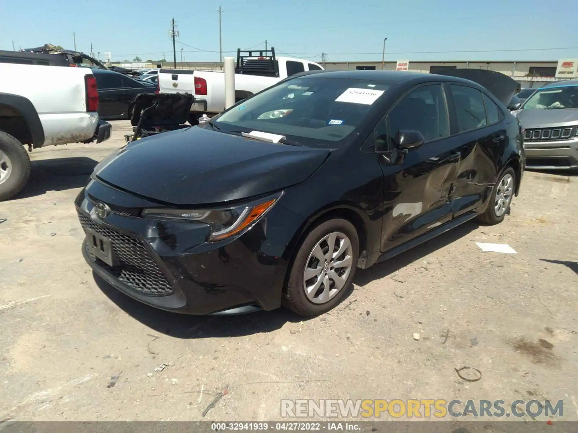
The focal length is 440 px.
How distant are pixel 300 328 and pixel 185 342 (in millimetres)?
775

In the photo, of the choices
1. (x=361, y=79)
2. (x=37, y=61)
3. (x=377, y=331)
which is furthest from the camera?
(x=37, y=61)

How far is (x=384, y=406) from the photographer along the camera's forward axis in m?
2.40

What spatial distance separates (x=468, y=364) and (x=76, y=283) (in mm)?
2907

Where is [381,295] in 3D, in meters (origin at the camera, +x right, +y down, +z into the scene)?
(0.74, 0.64, 3.53)

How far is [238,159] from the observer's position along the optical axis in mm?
2916

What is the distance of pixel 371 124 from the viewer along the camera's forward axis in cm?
331

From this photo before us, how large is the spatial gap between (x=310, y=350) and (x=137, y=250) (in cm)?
125

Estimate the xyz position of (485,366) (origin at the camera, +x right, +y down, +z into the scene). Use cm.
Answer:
(123, 94, 275)

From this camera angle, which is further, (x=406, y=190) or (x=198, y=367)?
(x=406, y=190)

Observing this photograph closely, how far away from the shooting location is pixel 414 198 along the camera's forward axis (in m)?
3.62

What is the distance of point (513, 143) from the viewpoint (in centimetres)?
507

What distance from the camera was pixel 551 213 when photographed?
5.91m

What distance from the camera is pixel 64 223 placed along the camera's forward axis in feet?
15.4

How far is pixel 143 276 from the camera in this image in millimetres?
2723

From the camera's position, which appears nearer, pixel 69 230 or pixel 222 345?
pixel 222 345

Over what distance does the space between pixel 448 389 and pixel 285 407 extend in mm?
959

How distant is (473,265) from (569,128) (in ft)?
18.1

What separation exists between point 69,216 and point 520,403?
4599 mm

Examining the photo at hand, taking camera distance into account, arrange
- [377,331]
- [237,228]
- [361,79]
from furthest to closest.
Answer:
[361,79] → [377,331] → [237,228]

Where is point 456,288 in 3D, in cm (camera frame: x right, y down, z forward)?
(142, 61, 371)

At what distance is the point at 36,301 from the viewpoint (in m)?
3.19

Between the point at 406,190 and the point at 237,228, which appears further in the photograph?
the point at 406,190
